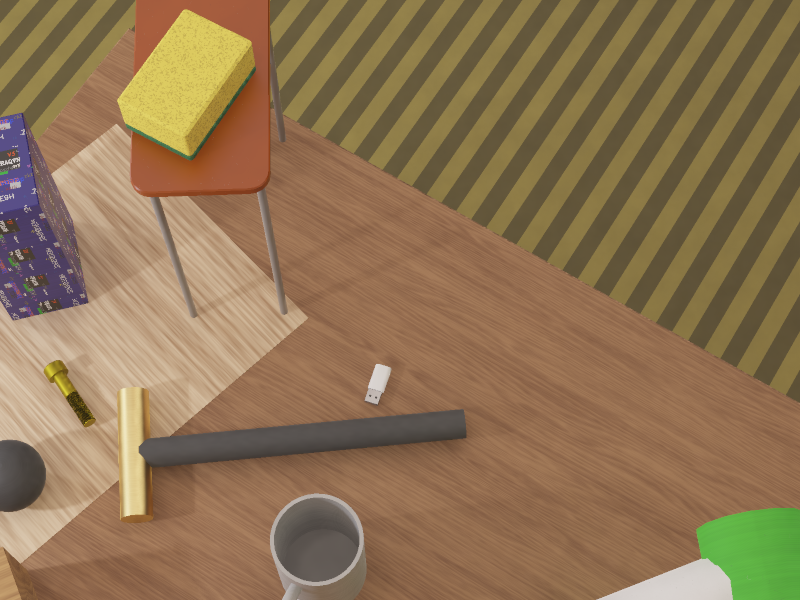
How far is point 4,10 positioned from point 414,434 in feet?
5.102

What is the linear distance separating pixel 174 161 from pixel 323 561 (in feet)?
1.202

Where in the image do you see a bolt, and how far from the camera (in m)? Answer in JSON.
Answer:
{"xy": [69, 391], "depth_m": 1.269}

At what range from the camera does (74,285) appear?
1277mm

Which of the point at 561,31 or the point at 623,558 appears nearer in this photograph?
the point at 623,558

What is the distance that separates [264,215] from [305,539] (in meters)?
0.281

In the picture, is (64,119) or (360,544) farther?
(64,119)

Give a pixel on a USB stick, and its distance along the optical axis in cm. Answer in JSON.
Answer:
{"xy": [377, 384], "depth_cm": 128.0}

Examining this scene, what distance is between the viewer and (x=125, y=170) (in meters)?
1.367

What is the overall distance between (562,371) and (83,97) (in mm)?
513

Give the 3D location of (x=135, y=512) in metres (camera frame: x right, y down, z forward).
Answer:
(-0.215, 0.173, 1.217)

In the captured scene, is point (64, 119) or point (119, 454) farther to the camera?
point (64, 119)

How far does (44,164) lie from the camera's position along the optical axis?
1232 millimetres

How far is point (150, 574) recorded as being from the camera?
1.225 metres

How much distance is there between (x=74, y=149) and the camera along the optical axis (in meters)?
1.376

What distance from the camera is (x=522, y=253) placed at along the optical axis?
4.382ft

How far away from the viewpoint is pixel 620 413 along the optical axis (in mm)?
1278

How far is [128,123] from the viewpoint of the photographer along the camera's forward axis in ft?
3.471

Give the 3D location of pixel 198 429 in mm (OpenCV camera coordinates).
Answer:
(-171, 110, 1273)
